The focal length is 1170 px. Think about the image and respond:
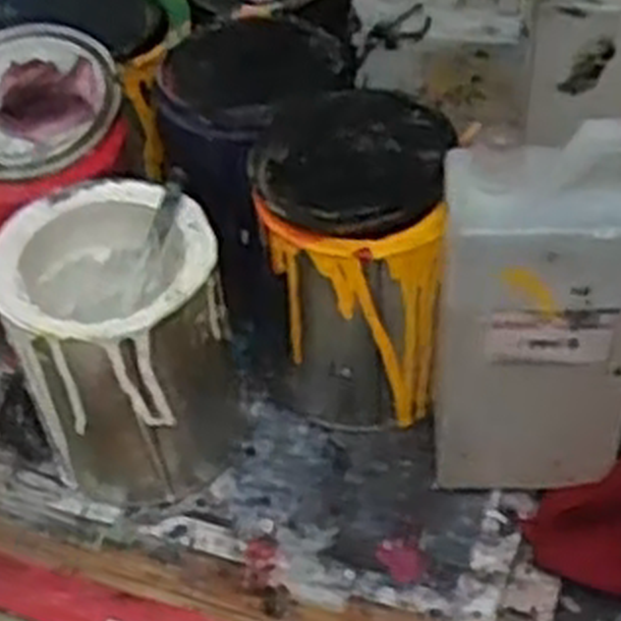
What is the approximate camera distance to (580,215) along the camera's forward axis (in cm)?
50.5

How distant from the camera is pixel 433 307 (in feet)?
1.955

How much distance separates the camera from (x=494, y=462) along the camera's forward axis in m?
0.608

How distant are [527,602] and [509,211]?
209 millimetres

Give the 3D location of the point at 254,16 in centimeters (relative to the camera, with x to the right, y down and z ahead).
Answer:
(-3.2, -16.8, 68.6)

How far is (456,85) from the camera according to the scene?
2.012 ft

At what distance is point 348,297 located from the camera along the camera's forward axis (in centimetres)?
59.3

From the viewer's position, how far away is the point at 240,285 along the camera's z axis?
27.68 inches

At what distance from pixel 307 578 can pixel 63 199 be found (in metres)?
0.231

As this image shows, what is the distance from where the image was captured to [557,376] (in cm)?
56.1

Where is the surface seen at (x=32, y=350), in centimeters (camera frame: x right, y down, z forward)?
(-13.3, 2.0, 56.1)

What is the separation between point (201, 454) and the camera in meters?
0.647

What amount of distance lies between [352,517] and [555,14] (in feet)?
0.933

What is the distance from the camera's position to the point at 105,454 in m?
0.628

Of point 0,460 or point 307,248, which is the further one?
point 0,460

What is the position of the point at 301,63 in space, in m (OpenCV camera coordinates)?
(-0.005, -0.133, 0.648)

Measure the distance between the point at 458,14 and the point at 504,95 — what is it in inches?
1.84

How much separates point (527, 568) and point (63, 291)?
0.944 feet

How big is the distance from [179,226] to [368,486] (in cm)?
17.5
